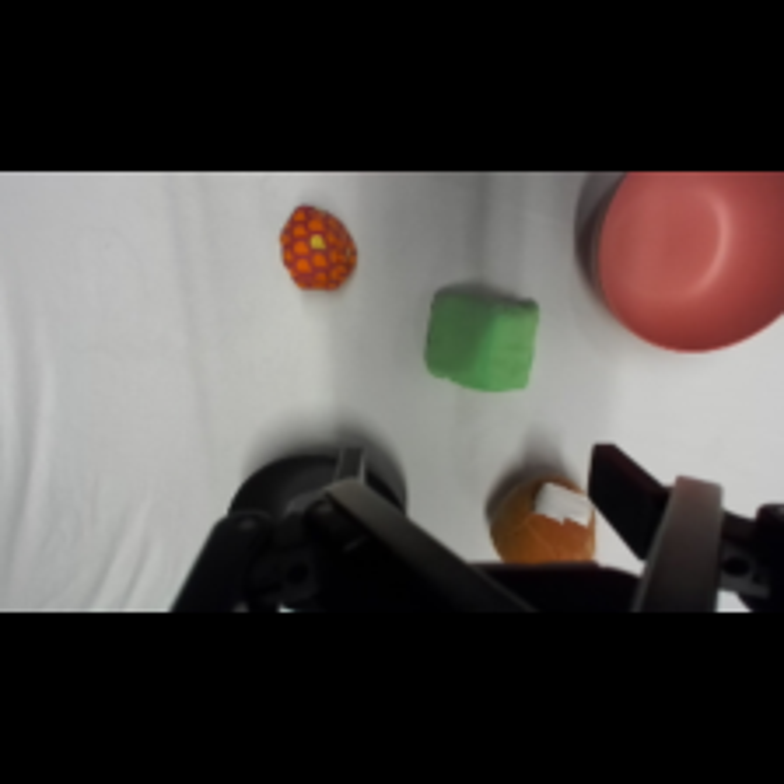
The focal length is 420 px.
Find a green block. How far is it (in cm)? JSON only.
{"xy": [474, 341], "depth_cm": 37.5}
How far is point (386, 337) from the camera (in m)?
0.414
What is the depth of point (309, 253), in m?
0.341
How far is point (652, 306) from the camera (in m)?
0.392
